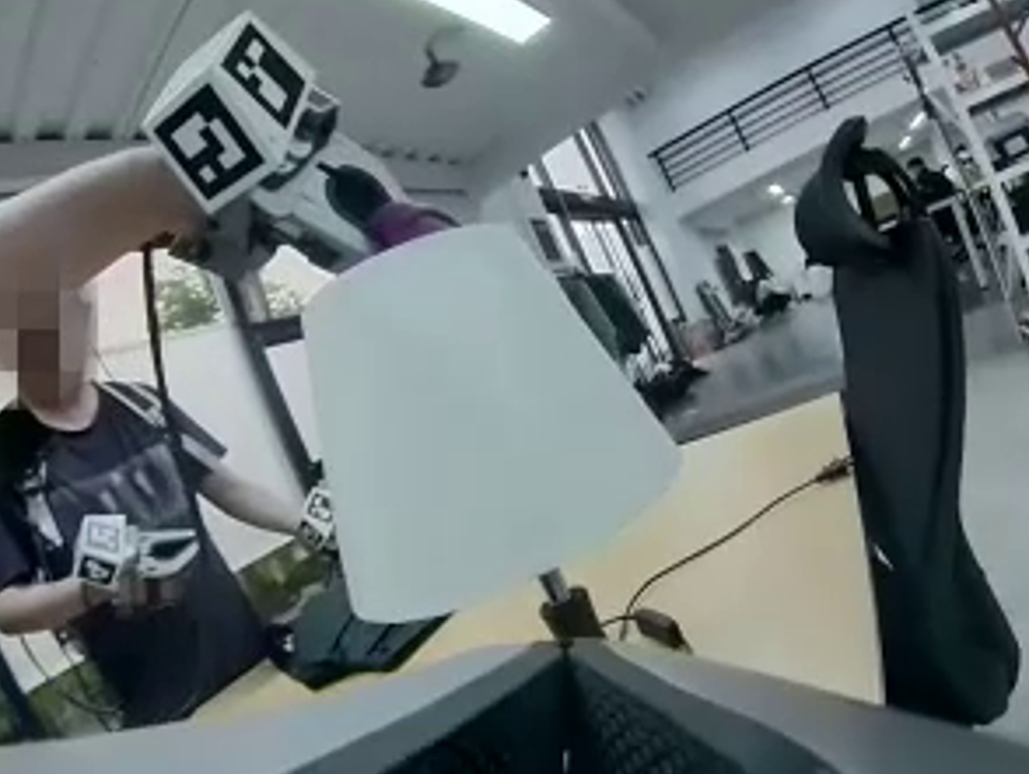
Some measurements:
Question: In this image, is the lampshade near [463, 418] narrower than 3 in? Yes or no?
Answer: No.

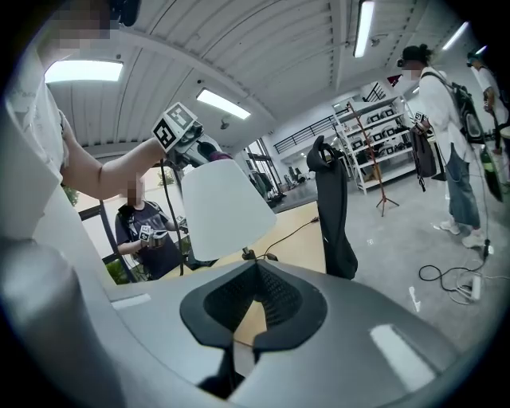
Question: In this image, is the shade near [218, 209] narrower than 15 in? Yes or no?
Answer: Yes.

